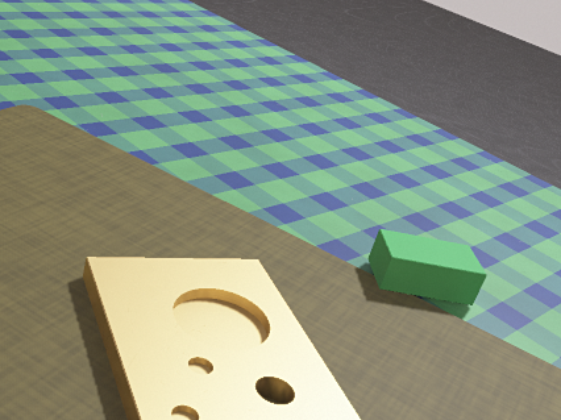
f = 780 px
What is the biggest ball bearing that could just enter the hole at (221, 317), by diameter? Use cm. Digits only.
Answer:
4.4
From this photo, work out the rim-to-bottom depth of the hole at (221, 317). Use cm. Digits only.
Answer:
0.6
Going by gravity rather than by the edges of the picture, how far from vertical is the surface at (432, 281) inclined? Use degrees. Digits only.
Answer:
0
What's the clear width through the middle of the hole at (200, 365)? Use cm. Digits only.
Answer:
1.0
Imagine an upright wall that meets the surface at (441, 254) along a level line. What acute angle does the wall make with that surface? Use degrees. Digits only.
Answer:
90
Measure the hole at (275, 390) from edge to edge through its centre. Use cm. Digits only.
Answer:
1.6
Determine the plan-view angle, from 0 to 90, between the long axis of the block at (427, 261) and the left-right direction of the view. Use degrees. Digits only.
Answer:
6
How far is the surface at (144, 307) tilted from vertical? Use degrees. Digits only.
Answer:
90
